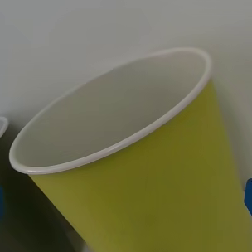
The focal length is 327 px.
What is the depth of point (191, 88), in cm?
34.4
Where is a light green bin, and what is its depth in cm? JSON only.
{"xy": [168, 230], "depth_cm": 26.0}
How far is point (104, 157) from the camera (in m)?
0.218
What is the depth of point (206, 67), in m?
0.276
